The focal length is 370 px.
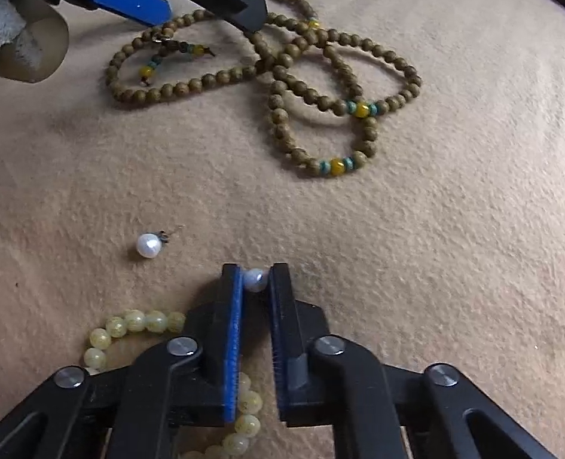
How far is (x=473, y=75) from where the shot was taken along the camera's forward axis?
0.522 feet

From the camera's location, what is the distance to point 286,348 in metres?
0.081

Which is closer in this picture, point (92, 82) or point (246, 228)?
point (246, 228)

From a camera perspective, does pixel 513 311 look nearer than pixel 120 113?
Yes

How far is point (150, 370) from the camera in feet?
0.229

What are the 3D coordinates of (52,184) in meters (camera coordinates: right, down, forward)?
(-0.099, -0.017, 0.136)

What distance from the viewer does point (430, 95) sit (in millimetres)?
152

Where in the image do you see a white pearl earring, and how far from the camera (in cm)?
(255,279), 11.9 cm

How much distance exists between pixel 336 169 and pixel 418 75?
2.82 inches

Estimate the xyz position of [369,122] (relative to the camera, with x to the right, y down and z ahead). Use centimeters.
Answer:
(3.6, -4.2, 14.1)

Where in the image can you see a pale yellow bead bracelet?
(143,324)

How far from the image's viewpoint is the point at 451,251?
12.5 cm

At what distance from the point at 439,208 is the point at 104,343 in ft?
0.425

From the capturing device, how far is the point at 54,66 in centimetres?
10.2

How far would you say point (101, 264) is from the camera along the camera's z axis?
0.125 metres

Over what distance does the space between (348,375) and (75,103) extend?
166mm

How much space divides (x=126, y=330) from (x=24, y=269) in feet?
0.179

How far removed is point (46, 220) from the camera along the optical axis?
13.0 centimetres
